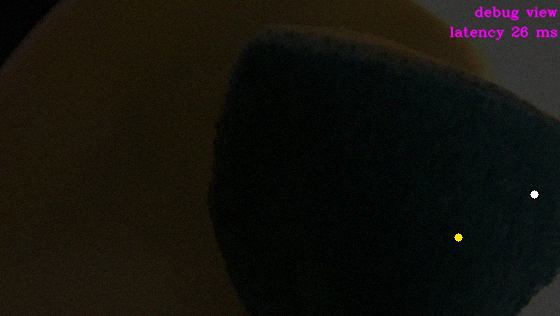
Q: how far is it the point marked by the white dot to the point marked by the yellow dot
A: 1.5 cm or so.
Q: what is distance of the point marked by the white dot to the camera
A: About 8.8 cm from the camera.
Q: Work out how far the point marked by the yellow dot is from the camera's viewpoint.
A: I'd estimate 8.6 cm.
